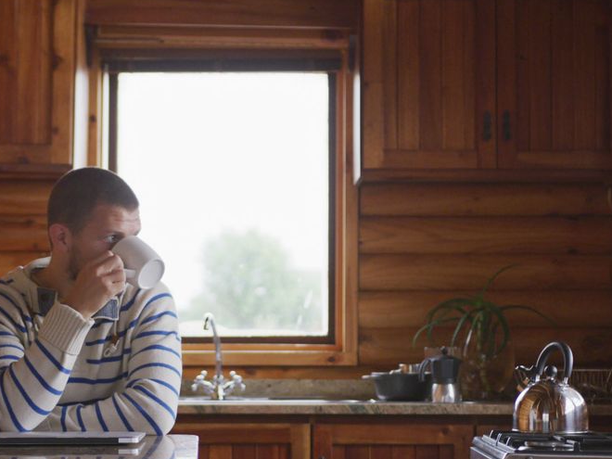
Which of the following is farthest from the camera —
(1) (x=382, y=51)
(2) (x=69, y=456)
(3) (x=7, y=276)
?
(1) (x=382, y=51)

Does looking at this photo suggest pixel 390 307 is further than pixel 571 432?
Yes

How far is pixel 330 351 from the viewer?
3863mm

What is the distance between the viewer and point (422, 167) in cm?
358

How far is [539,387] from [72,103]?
1893mm

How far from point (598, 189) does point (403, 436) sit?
128 centimetres

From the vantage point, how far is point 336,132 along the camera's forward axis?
13.3 feet

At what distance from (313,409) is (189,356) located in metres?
0.76

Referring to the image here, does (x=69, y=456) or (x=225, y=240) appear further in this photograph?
(x=225, y=240)

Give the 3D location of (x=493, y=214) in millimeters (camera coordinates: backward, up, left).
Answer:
(-3883, 55, -699)

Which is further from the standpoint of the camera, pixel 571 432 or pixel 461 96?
pixel 461 96

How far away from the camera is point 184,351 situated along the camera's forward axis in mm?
3874

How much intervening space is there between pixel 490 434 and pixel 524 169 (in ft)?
4.17

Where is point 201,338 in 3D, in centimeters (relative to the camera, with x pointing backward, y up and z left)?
(-396, -42, 40)

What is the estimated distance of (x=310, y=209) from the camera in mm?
4044

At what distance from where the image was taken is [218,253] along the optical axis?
4.04 m

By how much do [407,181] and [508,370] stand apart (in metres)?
0.77

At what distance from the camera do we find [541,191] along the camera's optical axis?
389 cm

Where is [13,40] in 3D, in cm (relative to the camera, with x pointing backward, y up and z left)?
(-358, 65, 101)

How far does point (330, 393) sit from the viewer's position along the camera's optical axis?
12.5 ft

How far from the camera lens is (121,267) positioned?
2.12 metres

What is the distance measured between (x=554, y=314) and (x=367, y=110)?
1.05 m

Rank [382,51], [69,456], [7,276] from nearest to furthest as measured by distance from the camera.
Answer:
[69,456] < [7,276] < [382,51]
